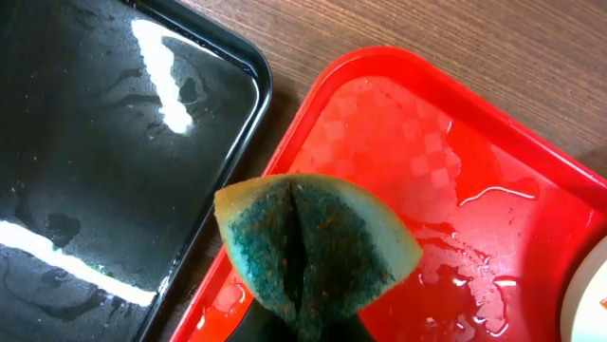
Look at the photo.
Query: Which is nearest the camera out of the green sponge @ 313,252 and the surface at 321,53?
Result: The green sponge @ 313,252
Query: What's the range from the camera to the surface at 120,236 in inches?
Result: ~7.7 in
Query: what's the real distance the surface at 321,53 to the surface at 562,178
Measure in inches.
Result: ~7.3 in
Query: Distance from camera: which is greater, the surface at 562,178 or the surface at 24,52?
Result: The surface at 562,178
